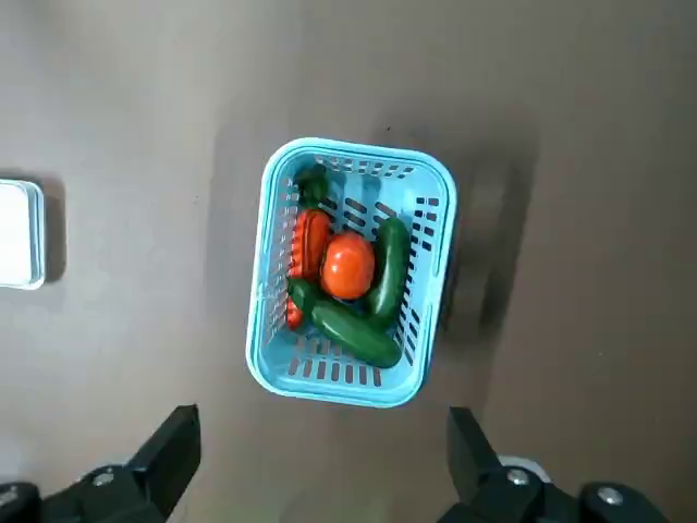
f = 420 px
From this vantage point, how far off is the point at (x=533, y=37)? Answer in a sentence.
The distance between the camera and the point at (x=533, y=37) comes out to 21.3 inches.
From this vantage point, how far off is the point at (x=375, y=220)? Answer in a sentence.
The distance between the camera and the point at (x=375, y=220) comes out to 22.8 inches.
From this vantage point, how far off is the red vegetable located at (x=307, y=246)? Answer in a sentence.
The distance between the camera and the red vegetable located at (x=307, y=246) comes out to 21.4 inches.
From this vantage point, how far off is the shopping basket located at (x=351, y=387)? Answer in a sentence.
The distance between the camera and the shopping basket located at (x=351, y=387) comes out to 18.5 inches.
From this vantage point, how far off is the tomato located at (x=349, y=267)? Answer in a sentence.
The distance between the camera and the tomato located at (x=349, y=267) comes out to 20.2 inches.
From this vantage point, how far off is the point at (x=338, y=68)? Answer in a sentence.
The distance between the camera and the point at (x=338, y=68) comes out to 21.5 inches.
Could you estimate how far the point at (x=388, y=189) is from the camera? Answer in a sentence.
In this image, the depth of the point at (x=388, y=189) is roughly 22.5 inches.
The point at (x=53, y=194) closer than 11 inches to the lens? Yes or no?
no
